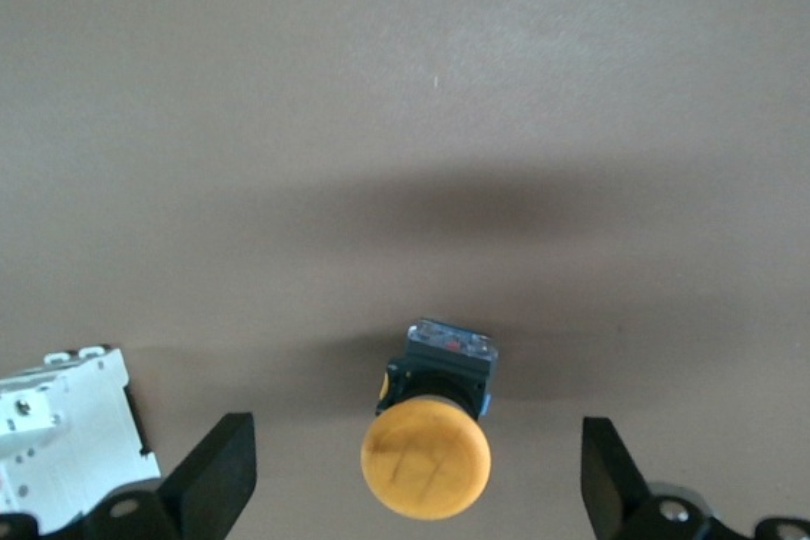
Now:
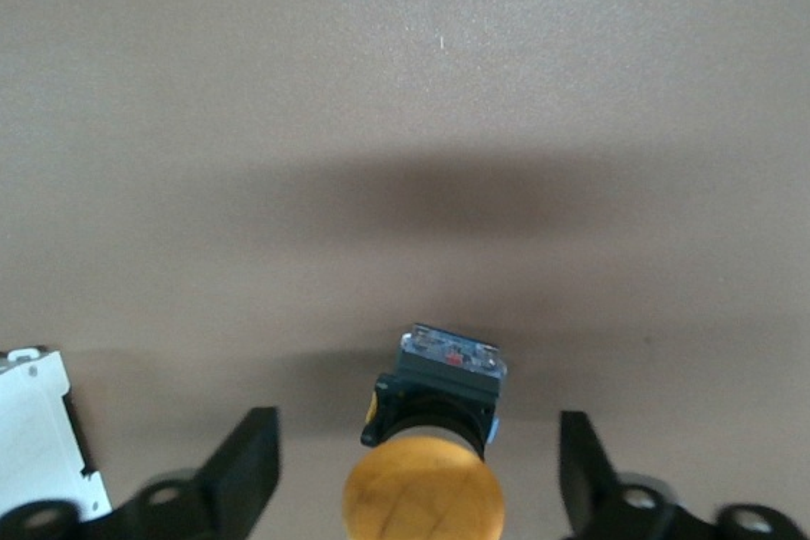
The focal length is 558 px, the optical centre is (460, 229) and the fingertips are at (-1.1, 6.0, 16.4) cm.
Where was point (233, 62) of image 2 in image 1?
[263, 103]
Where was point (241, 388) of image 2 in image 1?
[274, 376]
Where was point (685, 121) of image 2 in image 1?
[642, 141]
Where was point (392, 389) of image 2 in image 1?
[401, 370]
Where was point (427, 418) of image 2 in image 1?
[429, 389]
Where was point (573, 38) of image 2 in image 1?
[545, 75]
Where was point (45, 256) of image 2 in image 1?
[108, 268]
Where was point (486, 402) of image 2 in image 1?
[479, 380]
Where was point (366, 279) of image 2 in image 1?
[378, 280]
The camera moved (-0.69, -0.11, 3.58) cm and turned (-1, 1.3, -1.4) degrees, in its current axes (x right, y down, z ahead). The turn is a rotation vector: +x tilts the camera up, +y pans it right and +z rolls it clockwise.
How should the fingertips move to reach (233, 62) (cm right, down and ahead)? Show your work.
Match in image 1: (263, 103)
Lens distortion: small
Without the rotation = (263, 103) rotated by (1, -1.3, 1.4) degrees = (251, 87)
Parallax in y = 87 − 62 = 25 px
Pixels from centre = 87 − 229 = -142 px
Depth = (focal length × move down − pixels from centre × move ahead) / parallax = (558 × (-0.11) − (-142) × 3.58) / 25 = (-61.38 − (-508.36)) / 25 = 446.98 / 25 = 17.9 cm
Right of the camera = (x − centre x) × depth / focal length = (233 − 460) × 17.9 / 558 = -7.3 cm
Down from the camera = (y − centre y) × depth / focal length = (62 − 229) × 17.9 / 558 = -5.4 cm
Offset = (right, down, depth) − fingertips = (-7.3, -5.4, 17.9) − (-1.1, 6.0, 16.4) = (-6.2, -11.4, 1.5) cm
If I closed now, would that point be between the fingertips? no
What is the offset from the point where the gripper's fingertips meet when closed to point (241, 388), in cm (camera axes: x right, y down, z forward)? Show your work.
Match in image 1: (274, 376)
Lens distortion: small
Without the rotation = (274, 376) rotated by (1, -1.3, 1.4) degrees = (257, 362)
Parallax in y = 362 − 388 = -26 px
Pixels from centre = 362 − 229 = 133 px
Depth = (focal length × move down − pixels from centre × move ahead) / parallax = (558 × (-0.11) − 133 × 3.58) / (-26) = (-61.38 − 476.14) / (-26) = -537.52 / (-26) = 20.7 cm
Right of the camera = (x − centre x) × depth / focal length = (241 − 460) × 20.7 / 558 = -8.1 cm
Down from the camera = (y − centre y) × depth / focal length = (388 − 229) × 20.7 / 558 = 5.9 cm
Offset = (right, down, depth) − fingertips = (-8.1, 5.9, 20.7) − (-1.1, 6.0, 16.4) = (-7.0, -0.1, 4.3) cm
If I closed now, would that point be between the fingertips? no
